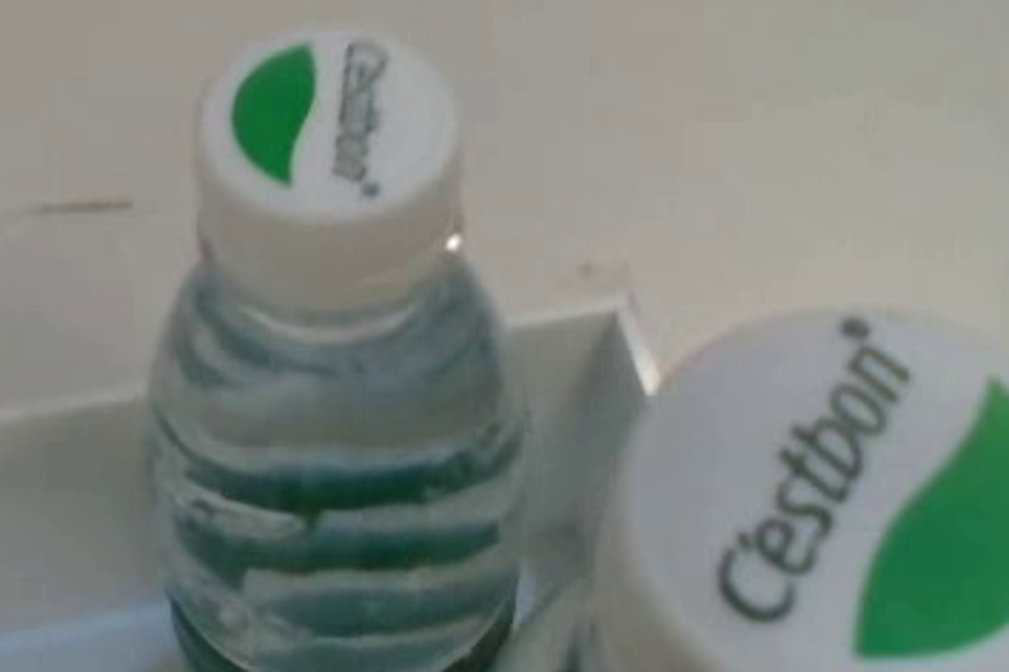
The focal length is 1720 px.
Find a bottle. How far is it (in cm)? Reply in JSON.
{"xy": [340, 417], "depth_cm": 22.6}
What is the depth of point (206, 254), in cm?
21.6
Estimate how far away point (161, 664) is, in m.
0.38
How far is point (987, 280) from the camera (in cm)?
43.8
